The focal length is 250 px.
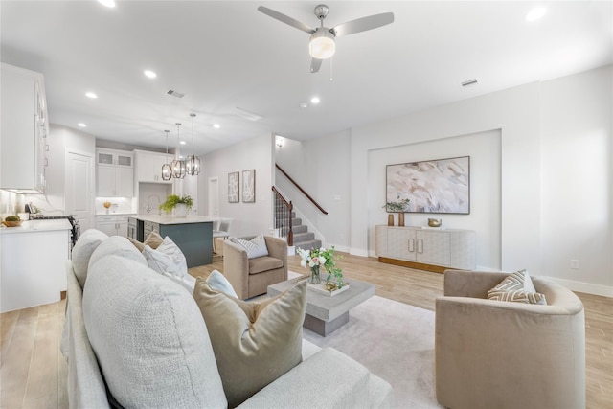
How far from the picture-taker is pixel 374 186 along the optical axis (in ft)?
18.1

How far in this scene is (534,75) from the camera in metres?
3.42

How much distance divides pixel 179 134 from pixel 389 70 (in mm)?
5281

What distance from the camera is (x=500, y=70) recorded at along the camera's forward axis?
3277 millimetres

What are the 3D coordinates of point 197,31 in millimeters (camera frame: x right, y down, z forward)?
(-1089, -1737, 2508)

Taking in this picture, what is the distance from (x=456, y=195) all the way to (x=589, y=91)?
81.0 inches

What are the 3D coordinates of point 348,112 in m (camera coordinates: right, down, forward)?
(0.80, -1.76, 4.79)

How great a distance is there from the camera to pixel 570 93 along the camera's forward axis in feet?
11.3

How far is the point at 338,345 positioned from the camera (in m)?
2.17

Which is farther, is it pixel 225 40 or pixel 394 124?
pixel 394 124

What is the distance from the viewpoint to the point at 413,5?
86.7 inches

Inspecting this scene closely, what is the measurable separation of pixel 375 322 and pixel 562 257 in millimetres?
3078

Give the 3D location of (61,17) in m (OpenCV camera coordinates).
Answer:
(-2.28, -1.74, 2.33)

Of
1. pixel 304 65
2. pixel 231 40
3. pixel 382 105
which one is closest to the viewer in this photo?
pixel 231 40

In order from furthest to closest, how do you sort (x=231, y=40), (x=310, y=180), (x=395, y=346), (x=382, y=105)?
1. (x=310, y=180)
2. (x=382, y=105)
3. (x=231, y=40)
4. (x=395, y=346)

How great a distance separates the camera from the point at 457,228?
4434 mm

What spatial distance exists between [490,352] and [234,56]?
352 cm

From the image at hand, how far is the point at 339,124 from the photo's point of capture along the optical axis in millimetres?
5516

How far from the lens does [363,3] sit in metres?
2.19

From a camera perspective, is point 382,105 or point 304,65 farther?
point 382,105

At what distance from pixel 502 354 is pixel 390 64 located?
3110mm

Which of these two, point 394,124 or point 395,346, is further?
point 394,124

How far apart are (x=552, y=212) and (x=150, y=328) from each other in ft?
16.1
